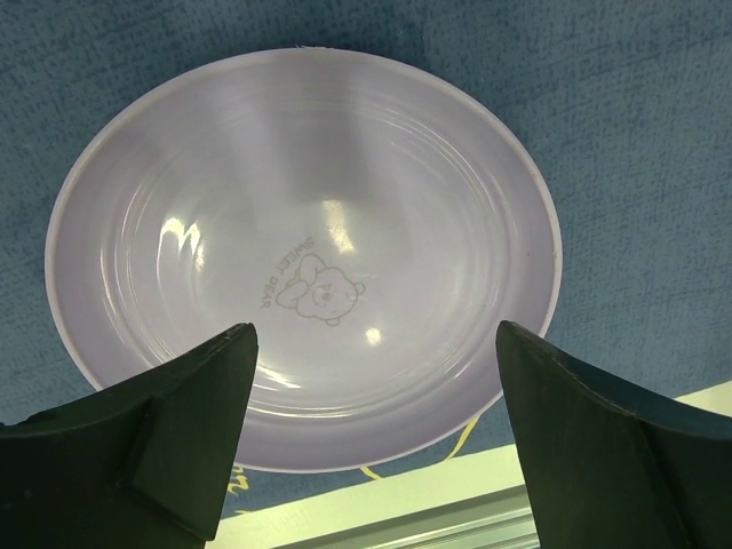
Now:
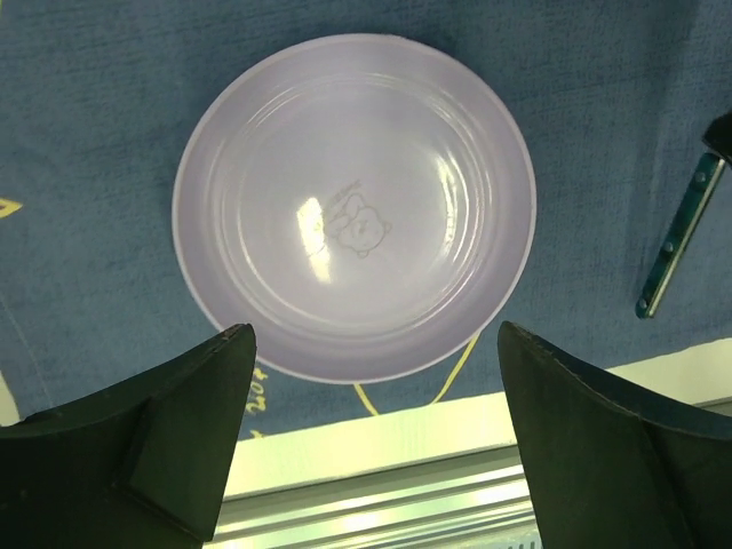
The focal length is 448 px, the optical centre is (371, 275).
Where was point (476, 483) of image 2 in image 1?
[506, 522]
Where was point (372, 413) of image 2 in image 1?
[374, 478]
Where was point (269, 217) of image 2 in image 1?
[200, 297]
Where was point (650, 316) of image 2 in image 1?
[719, 344]
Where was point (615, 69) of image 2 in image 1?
[680, 29]
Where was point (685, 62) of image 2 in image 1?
out of view
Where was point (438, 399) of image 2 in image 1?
[452, 455]
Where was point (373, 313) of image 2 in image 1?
[358, 385]
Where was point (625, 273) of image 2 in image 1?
[686, 299]
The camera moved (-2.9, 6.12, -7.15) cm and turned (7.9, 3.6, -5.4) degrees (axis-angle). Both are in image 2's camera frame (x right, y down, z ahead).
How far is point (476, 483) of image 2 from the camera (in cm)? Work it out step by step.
Match in image 1: (506, 522)
Lens distortion: small
With the camera's turn undone = (506, 522) rotated by (-7.9, -3.6, 5.4) degrees = (458, 616)
Parallax in y = 616 − 483 = 133 px
Pixels from centre = 616 − 275 = 341 px
Depth = (focal length × move down − pixels from centre × move ahead) / parallax = (448 × 6.12 − 341 × (-7.15)) / 133 = (2741.76 − (-2438.15)) / 133 = 5179.91 / 133 = 38.9 cm
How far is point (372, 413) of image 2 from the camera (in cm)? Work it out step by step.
Match in image 1: (374, 478)
Lens distortion: small
With the camera's turn undone = (374, 478) rotated by (-7.9, -3.6, 5.4) degrees = (321, 557)
Parallax in y = 557 − 413 = 144 px
Pixels from centre = 557 − 275 = 282 px
Depth = (focal length × move down − pixels from centre × move ahead) / parallax = (448 × 6.12 − 282 × (-7.15)) / 144 = (2741.76 − (-2016.3)) / 144 = 4758.06 / 144 = 33.0 cm
